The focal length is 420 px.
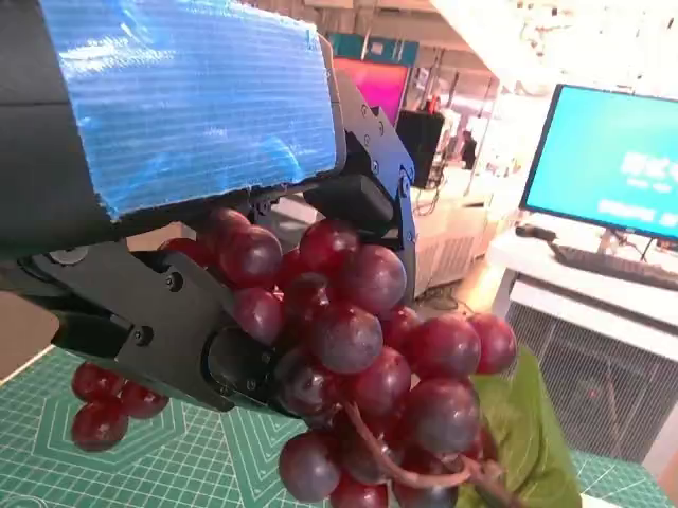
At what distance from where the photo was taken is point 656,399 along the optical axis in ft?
4.172

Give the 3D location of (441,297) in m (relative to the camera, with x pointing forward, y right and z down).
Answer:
(2.970, 0.740, 0.295)

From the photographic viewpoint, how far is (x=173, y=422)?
33.2cm

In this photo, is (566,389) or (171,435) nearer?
(171,435)

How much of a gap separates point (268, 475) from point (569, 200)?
3.829 ft

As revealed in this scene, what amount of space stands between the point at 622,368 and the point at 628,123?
0.759m

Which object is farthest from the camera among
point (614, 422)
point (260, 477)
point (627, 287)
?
point (614, 422)

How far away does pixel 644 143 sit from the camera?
3.523 feet

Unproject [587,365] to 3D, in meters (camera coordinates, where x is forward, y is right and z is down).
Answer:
(1.369, 0.830, 0.363)

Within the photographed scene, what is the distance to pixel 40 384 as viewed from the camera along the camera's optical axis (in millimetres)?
338

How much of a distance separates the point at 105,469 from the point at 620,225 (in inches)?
50.94

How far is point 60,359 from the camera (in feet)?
1.219

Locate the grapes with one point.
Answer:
(350, 370)

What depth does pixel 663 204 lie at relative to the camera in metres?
1.088

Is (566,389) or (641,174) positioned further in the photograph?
(566,389)

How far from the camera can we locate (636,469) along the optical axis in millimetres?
403

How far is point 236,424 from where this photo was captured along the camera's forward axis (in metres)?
0.345

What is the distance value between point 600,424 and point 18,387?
1.622 m

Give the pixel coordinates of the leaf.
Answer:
[524,434]
